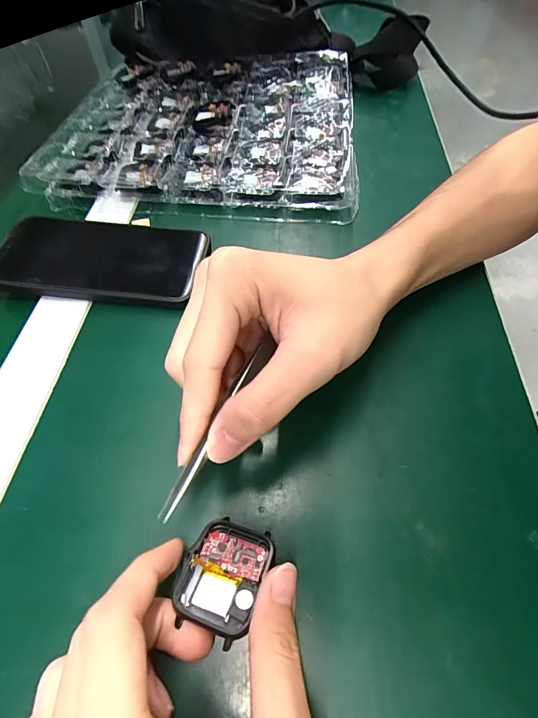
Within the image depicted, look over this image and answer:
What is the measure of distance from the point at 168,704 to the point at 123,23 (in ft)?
2.097

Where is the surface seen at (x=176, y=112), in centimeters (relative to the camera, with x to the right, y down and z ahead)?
(-10.1, -26.9, 40.2)

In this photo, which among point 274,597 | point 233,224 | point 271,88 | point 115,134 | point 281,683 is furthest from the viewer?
point 271,88

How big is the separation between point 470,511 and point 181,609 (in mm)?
149

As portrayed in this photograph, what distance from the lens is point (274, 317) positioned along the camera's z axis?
0.571ft

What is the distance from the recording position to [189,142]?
0.368 meters

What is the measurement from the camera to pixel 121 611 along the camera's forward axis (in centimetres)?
12.9

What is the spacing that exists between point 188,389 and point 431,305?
0.193 metres

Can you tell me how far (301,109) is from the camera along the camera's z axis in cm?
39.6

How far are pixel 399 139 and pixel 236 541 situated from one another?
1.399 ft

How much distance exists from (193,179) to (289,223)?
0.318ft

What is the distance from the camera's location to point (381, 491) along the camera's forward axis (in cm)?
20.0

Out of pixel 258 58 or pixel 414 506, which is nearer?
pixel 414 506

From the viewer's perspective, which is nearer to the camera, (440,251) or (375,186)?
(440,251)

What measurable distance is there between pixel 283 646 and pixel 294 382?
10.1 cm

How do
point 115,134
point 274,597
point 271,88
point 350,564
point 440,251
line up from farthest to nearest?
point 271,88 > point 115,134 > point 440,251 > point 350,564 > point 274,597

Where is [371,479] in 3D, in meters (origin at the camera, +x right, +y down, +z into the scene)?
(0.057, 0.067, 0.204)

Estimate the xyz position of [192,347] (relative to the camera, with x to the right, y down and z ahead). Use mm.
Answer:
(-34, -5, 162)

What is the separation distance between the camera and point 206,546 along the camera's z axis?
0.177 metres

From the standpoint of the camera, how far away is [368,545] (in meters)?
0.187

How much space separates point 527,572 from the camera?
0.176 meters

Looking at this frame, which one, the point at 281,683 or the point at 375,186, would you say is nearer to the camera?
the point at 281,683

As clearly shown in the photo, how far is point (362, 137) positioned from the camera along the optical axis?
0.395m
